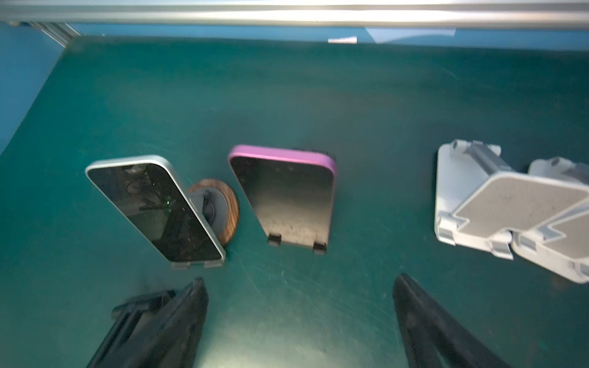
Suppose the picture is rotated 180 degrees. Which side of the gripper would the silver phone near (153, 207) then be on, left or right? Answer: right
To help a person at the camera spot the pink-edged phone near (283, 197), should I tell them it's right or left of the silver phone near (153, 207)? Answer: right
